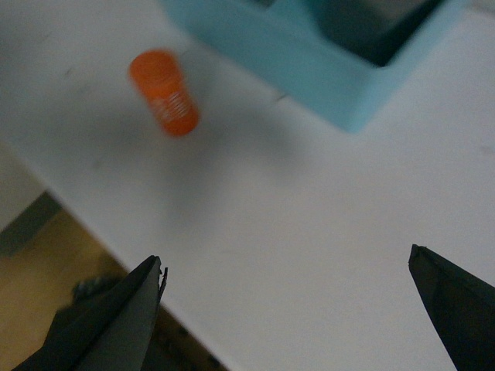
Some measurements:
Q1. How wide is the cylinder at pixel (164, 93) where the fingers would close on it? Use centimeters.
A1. approximately 4.0 cm

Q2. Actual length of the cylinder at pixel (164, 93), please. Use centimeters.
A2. approximately 9.3 cm

